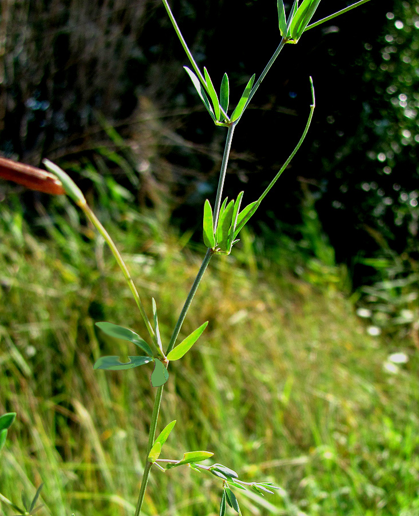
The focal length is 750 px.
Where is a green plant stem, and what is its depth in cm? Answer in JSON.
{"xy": [124, 271], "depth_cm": 20.8}
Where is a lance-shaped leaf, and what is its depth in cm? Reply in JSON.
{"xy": [234, 220], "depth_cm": 22.3}
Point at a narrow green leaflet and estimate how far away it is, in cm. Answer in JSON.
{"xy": [119, 364], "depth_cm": 21.2}
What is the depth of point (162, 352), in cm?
22.4
